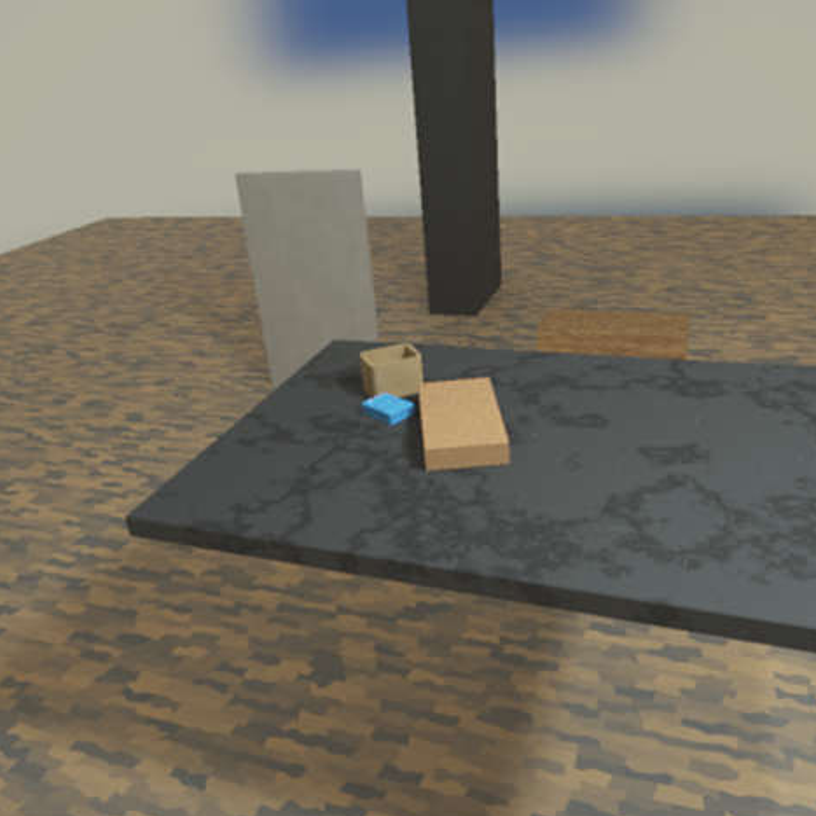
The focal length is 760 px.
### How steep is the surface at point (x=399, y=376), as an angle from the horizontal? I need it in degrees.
90

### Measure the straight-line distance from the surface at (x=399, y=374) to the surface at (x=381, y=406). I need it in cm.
7.0

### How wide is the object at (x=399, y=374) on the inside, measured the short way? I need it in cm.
5.3

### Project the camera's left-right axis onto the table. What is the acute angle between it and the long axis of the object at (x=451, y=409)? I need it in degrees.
88

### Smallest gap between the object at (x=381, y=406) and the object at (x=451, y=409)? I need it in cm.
1.0

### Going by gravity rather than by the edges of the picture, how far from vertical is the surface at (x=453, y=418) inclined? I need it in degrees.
90

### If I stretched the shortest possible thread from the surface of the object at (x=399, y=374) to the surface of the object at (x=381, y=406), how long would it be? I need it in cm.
1.1

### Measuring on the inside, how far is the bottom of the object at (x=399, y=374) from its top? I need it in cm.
5.0

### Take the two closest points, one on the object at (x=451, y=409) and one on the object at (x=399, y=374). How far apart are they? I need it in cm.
3.4

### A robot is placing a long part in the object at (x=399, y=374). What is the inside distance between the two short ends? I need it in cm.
6.8

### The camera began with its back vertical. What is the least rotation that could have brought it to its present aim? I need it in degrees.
26

